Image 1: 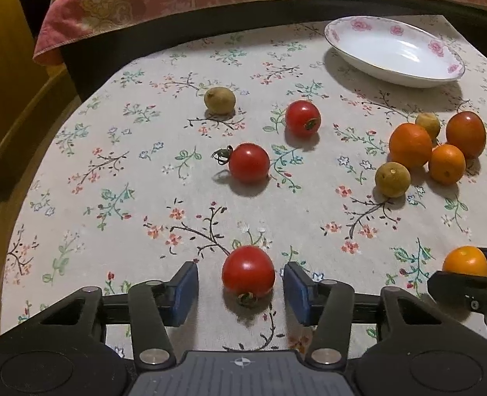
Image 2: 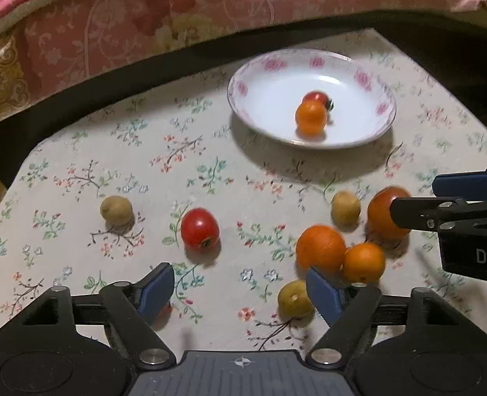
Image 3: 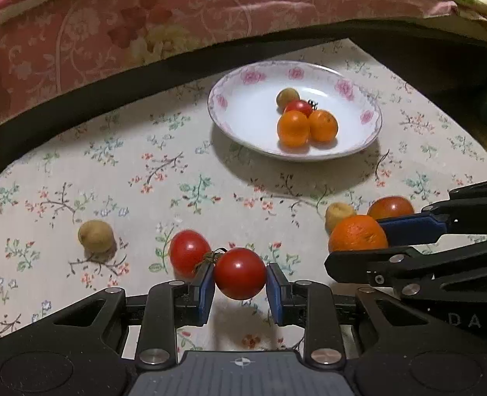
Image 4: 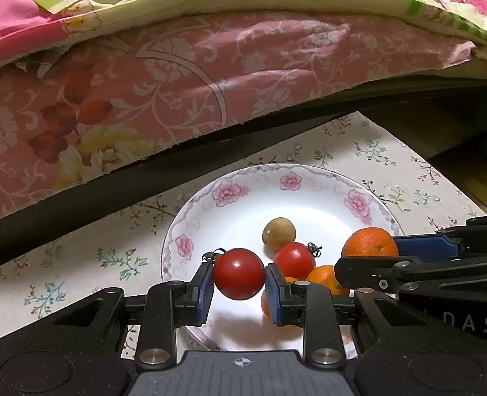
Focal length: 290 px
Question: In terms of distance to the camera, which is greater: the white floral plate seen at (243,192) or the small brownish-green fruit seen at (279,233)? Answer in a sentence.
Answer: When the white floral plate seen at (243,192) and the small brownish-green fruit seen at (279,233) are compared by camera distance, the farther is the white floral plate.

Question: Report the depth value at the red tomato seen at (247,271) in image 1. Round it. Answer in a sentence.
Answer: The red tomato seen at (247,271) in image 1 lies at roughly 0.15m from the camera.

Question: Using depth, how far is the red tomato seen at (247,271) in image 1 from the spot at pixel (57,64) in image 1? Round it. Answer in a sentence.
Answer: The red tomato seen at (247,271) in image 1 and the spot at pixel (57,64) in image 1 are 0.45m apart.

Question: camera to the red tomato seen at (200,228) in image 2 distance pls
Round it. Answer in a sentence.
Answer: The z-distance from the camera to the red tomato seen at (200,228) in image 2 is 0.21m.

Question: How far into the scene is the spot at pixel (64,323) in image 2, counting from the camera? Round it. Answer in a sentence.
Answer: The z-distance from the camera to the spot at pixel (64,323) in image 2 is 0.07m.

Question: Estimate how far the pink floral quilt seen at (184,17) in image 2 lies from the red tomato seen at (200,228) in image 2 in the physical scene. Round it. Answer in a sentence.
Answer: In the real scene, the red tomato seen at (200,228) in image 2 and the pink floral quilt seen at (184,17) in image 2 are separated by 0.27m, point to point.

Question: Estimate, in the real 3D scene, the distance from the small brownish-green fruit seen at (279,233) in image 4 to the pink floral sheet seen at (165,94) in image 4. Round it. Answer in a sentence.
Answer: The 3D distance between the small brownish-green fruit seen at (279,233) in image 4 and the pink floral sheet seen at (165,94) in image 4 comes to 0.15m.

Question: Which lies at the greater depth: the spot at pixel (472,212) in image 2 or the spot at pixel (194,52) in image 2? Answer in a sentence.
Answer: Of the spot at pixel (472,212) in image 2 and the spot at pixel (194,52) in image 2, the more distant from the viewpoint is the spot at pixel (194,52) in image 2.

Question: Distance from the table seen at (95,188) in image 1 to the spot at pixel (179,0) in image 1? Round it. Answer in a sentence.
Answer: The distance of the spot at pixel (179,0) in image 1 from the table seen at (95,188) in image 1 is about 0.30m.

